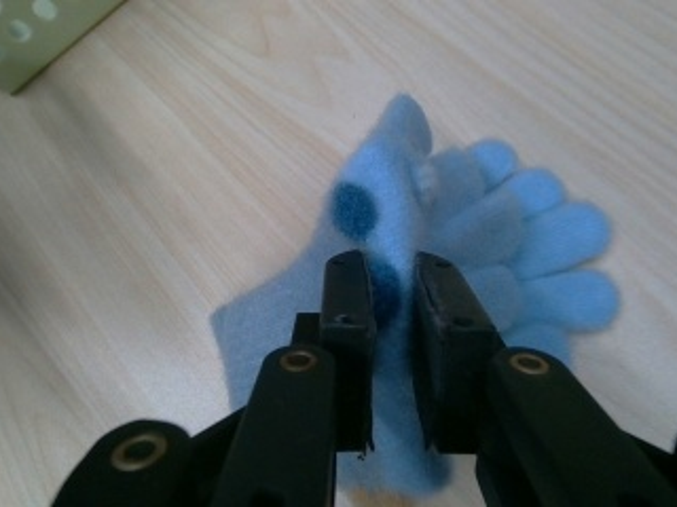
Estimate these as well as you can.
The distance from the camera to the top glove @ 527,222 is 6.0 inches.
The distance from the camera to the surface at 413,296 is 3.7 inches.
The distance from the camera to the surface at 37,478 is 6.7 inches.
